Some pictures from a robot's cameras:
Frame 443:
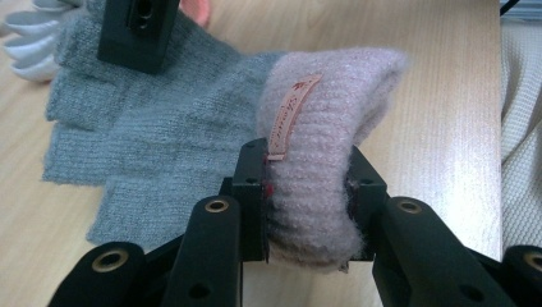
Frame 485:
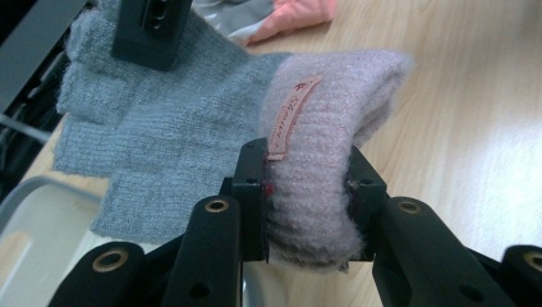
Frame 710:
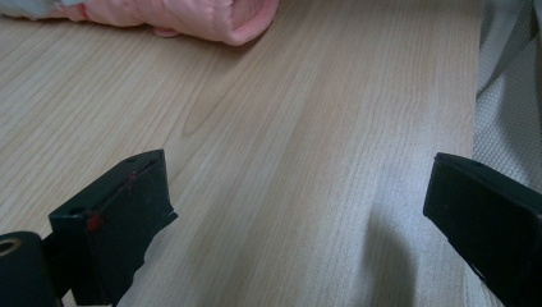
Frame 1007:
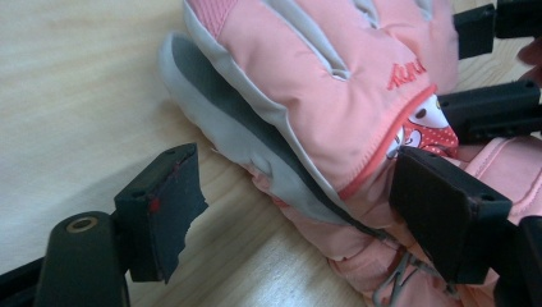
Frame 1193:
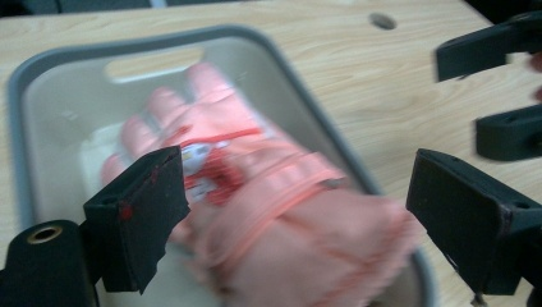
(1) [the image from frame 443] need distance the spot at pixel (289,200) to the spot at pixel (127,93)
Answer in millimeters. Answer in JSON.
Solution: {"value_mm": 84}
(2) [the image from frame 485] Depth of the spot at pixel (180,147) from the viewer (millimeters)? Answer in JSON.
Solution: {"value_mm": 117}
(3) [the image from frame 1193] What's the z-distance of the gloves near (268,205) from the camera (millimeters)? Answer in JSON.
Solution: {"value_mm": 111}
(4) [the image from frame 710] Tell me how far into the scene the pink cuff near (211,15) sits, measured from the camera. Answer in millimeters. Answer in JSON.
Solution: {"value_mm": 134}
